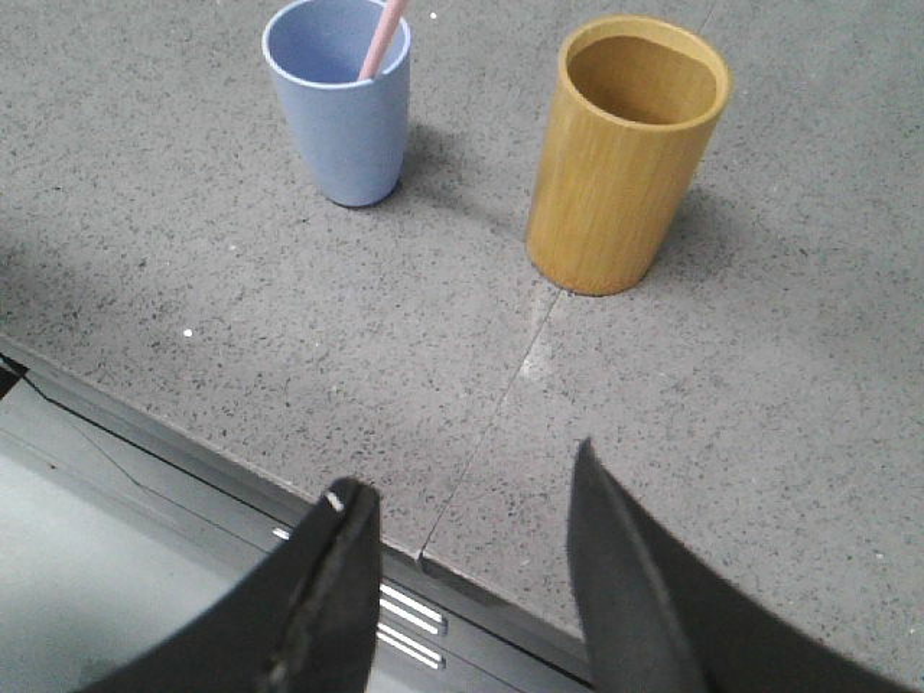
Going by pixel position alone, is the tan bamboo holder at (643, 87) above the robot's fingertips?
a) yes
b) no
a

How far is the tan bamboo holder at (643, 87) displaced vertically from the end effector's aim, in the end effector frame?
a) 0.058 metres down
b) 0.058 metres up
b

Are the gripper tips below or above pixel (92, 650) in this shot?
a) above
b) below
a

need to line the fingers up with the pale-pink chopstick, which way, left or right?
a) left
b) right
a

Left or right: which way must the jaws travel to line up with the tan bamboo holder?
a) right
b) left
a

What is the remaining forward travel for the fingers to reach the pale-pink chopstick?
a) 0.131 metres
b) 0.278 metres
b

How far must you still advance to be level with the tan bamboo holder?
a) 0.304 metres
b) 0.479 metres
a

